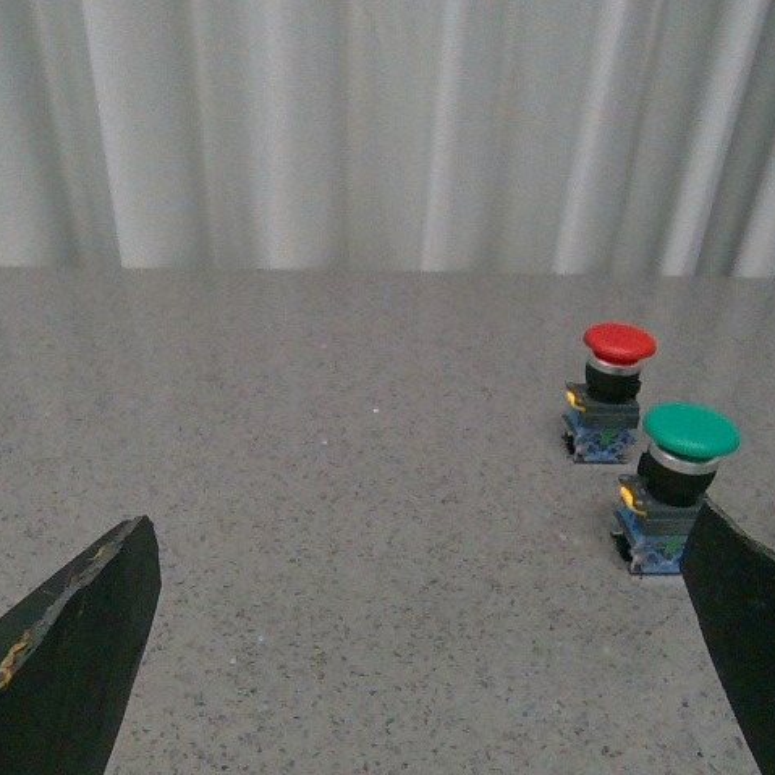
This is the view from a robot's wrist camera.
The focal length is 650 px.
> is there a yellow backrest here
no
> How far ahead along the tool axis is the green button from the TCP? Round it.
approx. 15 cm
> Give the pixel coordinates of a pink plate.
I can't answer that: there isn't a pink plate in the photo.
